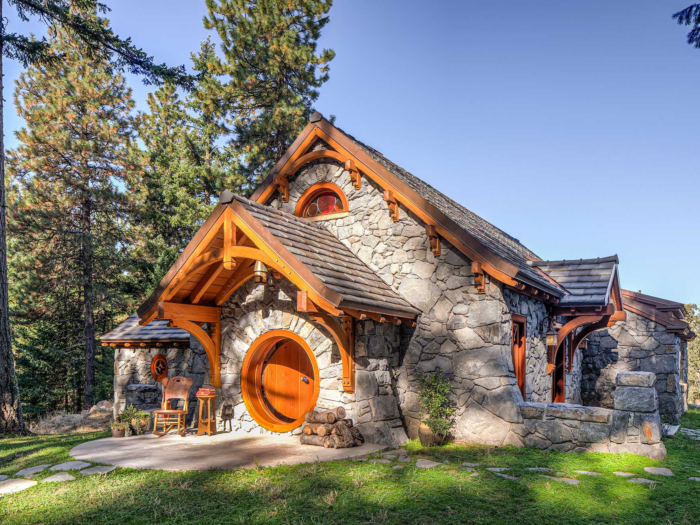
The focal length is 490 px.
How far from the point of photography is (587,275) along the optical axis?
11.0 meters

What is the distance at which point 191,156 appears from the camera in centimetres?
2028

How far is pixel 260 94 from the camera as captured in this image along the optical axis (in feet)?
67.4

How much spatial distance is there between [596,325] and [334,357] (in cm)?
677

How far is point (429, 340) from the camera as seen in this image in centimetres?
894

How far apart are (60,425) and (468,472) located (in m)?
12.7

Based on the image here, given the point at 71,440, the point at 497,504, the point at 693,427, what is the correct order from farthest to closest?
the point at 693,427 → the point at 71,440 → the point at 497,504

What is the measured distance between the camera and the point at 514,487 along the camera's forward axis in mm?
5564

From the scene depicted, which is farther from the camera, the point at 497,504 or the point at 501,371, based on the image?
the point at 501,371

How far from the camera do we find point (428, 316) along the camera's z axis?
355 inches

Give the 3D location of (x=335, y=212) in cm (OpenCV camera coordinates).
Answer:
(-31, -108, 1052)

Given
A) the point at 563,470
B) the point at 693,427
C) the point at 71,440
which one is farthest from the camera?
the point at 693,427

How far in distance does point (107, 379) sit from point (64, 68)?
1358 centimetres

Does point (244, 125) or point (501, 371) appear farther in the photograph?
point (244, 125)

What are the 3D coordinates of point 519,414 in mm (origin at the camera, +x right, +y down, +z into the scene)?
(2783, 2501, 7981)

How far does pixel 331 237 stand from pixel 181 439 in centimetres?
467

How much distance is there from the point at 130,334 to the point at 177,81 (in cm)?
742

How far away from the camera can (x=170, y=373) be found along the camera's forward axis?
478 inches

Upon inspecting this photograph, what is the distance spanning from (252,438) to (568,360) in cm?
816

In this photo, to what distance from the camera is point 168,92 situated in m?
24.0

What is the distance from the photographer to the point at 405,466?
21.2ft

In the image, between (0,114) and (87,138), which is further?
(87,138)

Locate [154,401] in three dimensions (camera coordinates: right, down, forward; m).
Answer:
(-4.97, 3.52, 12.52)
